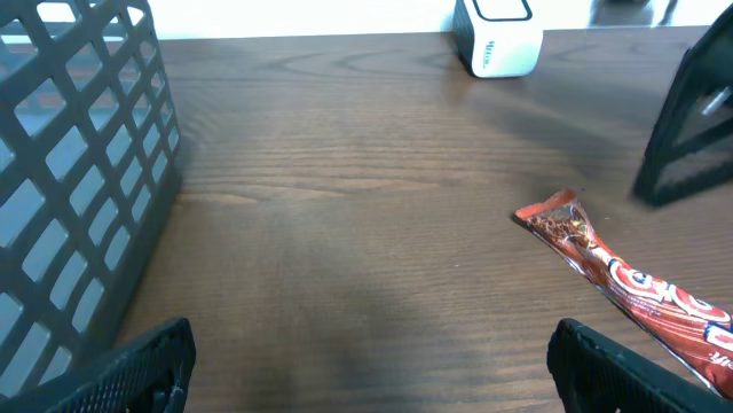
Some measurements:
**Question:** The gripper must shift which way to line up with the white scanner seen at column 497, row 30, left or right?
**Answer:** Confirmed: right.

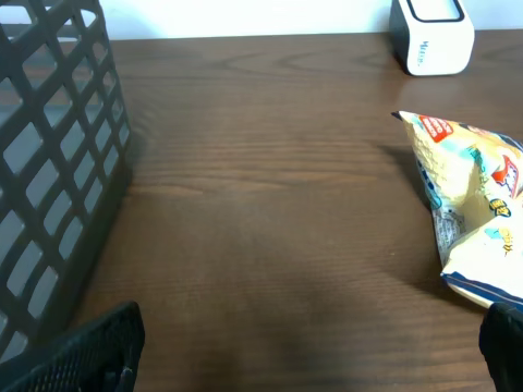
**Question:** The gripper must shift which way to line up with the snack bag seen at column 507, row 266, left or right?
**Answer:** Confirmed: right.

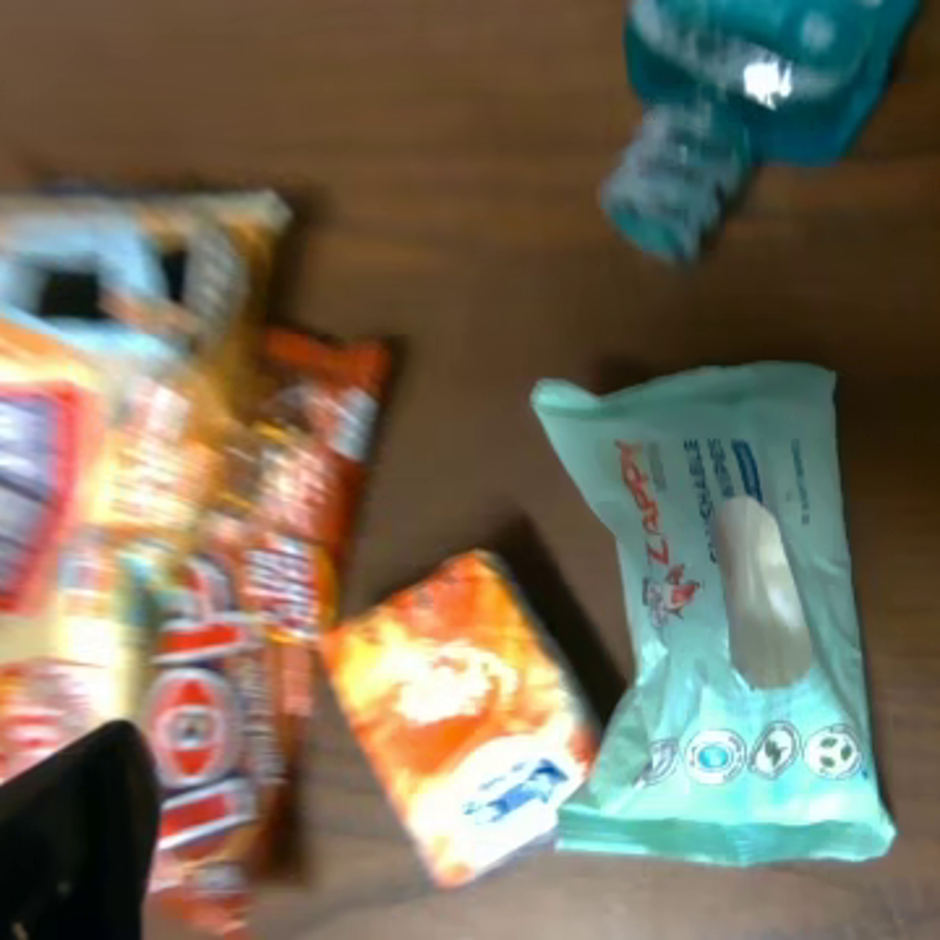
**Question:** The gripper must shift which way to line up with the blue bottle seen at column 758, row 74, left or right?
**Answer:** Confirmed: right.

